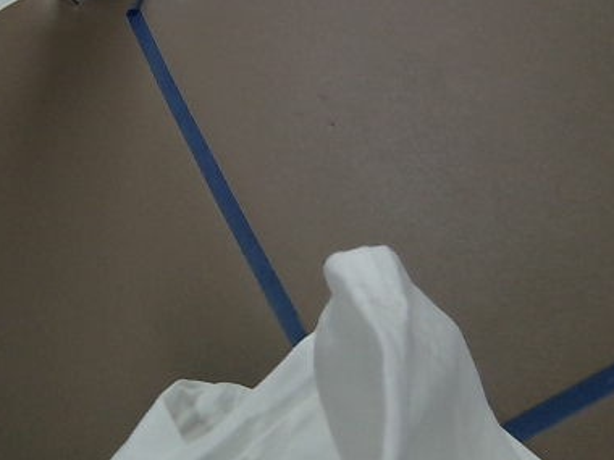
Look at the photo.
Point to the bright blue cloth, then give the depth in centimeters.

I can't find the bright blue cloth in this picture.

Pixel 257,444 and pixel 173,292: which is further from the camera? Reply in plain English.

Pixel 173,292 lies farther out.

Give the pixel coordinates of a small peak.

386,325

